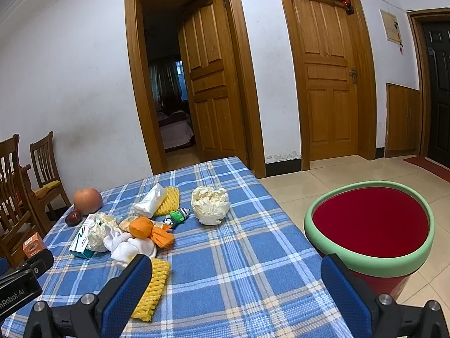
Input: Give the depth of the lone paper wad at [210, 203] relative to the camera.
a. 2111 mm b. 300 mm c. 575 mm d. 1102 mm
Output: b
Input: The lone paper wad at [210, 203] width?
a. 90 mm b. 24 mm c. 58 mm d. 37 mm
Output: c
